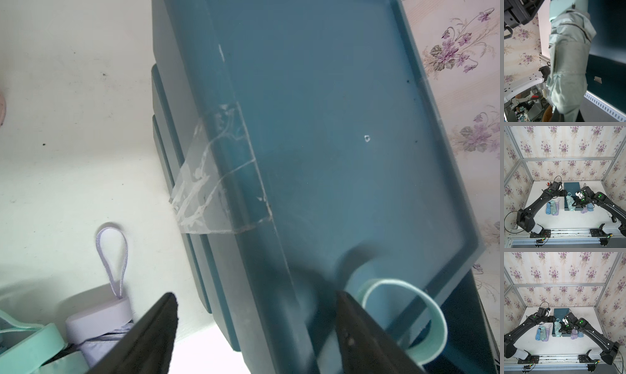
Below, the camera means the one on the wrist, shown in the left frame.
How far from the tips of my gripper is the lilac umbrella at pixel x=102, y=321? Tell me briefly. From the end effector fingertips to the lilac umbrella at pixel x=102, y=321 it is 21.2 centimetres.
